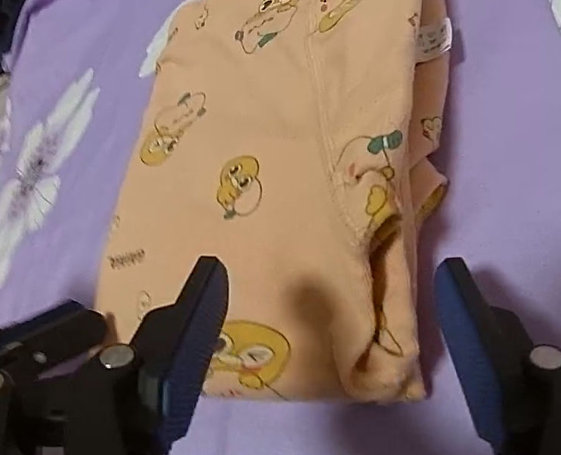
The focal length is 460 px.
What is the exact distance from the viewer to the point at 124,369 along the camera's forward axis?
81mm

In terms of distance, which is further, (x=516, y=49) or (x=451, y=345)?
(x=516, y=49)

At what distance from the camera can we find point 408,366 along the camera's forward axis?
4.68 inches

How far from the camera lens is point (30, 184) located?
45.7 cm

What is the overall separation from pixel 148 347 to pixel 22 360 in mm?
129

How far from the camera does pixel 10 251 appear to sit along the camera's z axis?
41.9 centimetres

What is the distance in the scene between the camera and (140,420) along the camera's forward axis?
0.076 metres

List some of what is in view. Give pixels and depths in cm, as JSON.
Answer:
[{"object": "small white tag", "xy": [435, 37], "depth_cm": 16.1}]

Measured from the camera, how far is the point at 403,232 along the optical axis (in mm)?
130

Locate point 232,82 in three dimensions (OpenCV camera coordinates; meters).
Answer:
(-0.025, -0.073, 0.224)

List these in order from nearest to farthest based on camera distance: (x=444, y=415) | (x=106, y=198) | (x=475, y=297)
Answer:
(x=475, y=297) < (x=444, y=415) < (x=106, y=198)

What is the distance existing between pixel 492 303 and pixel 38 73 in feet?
2.158

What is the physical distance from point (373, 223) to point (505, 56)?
8.7cm

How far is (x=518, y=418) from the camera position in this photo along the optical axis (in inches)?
2.64

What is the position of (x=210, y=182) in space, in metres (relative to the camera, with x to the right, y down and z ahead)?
(-0.030, -0.019, 0.194)

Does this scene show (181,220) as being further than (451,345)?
Yes

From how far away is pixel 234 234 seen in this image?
17.1cm

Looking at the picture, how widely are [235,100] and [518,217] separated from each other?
14.3 centimetres
